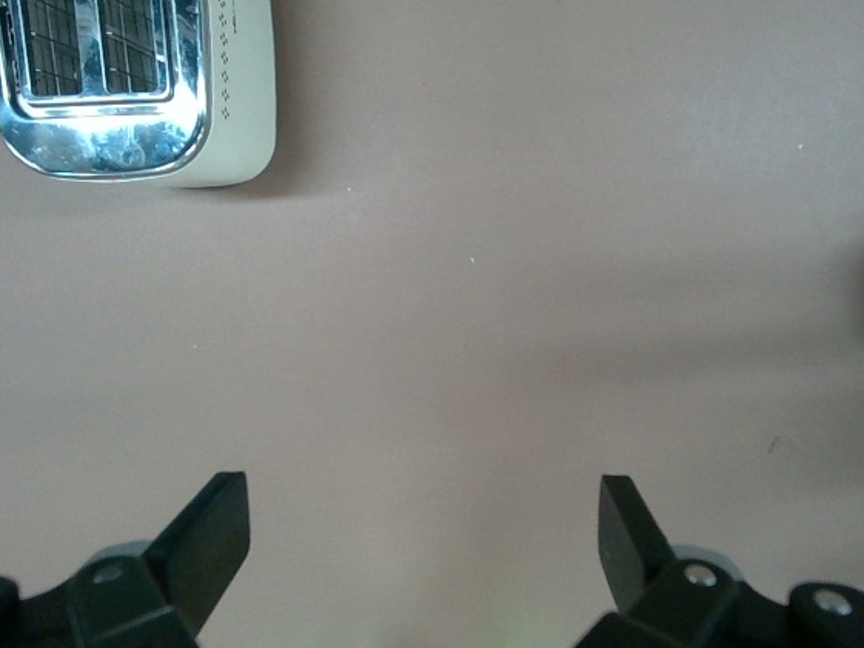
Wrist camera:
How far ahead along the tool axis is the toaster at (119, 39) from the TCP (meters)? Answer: About 0.278 meters.
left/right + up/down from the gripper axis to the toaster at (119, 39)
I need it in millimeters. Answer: 234 millimeters left, 215 millimeters up.
